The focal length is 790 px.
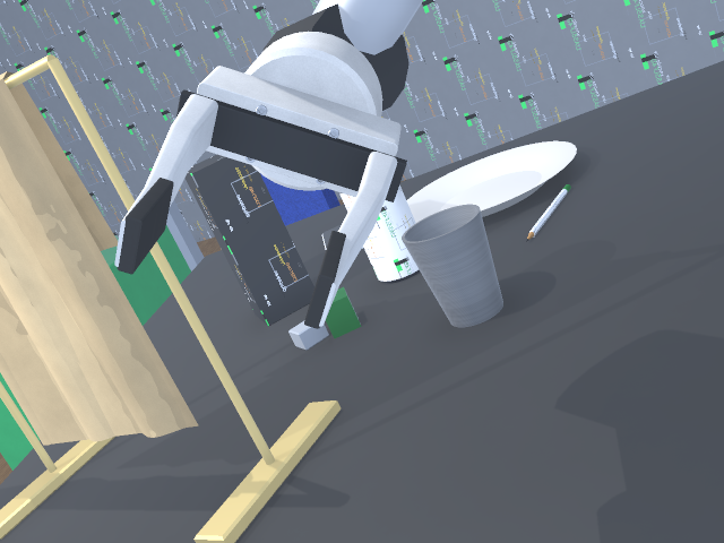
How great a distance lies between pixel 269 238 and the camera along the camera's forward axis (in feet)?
3.027

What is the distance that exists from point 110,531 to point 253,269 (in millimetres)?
359

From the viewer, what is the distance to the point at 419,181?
4.236ft

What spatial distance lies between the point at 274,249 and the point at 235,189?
3.27 inches

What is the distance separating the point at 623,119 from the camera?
1.124 m

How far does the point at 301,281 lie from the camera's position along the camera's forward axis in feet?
3.099

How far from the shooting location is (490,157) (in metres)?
1.146

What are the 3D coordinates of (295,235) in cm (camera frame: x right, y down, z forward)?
(-10.9, -5.9, 129.9)

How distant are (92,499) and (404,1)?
0.516m

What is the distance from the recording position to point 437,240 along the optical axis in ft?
2.194

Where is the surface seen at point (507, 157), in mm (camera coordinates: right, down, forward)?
(210, -164, 1126)

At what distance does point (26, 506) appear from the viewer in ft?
2.407

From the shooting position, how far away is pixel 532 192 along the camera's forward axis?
3.199 feet

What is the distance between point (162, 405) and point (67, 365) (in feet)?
0.311

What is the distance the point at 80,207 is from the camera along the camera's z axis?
58.3 cm

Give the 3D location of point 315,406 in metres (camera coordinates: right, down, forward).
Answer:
(-0.039, 0.114, 0.663)

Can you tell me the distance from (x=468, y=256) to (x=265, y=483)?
0.255 meters
